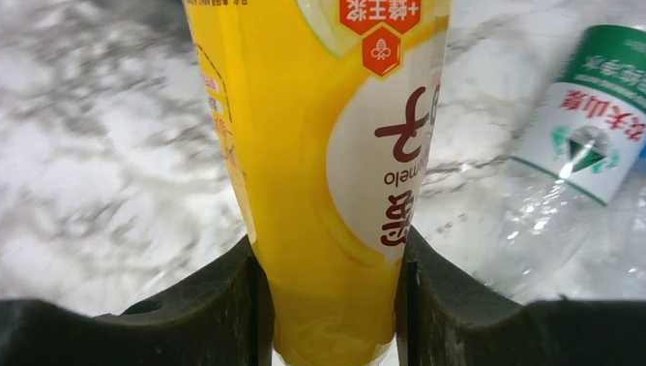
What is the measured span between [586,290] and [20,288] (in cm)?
56.3

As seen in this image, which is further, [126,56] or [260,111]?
[126,56]

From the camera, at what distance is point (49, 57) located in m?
0.494

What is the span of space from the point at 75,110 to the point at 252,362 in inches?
18.44

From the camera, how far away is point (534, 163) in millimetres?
233

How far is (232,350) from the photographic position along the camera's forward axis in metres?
0.082

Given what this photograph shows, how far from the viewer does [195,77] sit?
40.9 centimetres

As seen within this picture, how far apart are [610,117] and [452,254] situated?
0.461 feet

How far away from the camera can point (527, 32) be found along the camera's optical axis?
0.949 feet

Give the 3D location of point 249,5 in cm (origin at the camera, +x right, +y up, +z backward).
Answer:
(-1.1, 2.7, -6.4)

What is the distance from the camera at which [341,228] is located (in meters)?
0.083

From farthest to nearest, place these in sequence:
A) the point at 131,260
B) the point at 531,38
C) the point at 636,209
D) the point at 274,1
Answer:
1. the point at 131,260
2. the point at 531,38
3. the point at 636,209
4. the point at 274,1

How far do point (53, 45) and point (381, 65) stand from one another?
1.792 feet

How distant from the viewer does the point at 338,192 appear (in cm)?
7.8

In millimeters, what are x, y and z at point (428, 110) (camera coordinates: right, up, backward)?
(19, 13, -74)

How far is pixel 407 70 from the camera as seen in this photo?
68 millimetres

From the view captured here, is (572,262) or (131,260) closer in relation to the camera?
(572,262)

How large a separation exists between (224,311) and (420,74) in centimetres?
5.5

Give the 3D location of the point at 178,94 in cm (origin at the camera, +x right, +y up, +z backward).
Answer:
(-14.0, 8.6, -41.6)

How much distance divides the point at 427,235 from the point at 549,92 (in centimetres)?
13.2

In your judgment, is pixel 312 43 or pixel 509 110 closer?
pixel 312 43

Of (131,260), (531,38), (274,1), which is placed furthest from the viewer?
(131,260)

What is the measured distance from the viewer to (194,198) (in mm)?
403
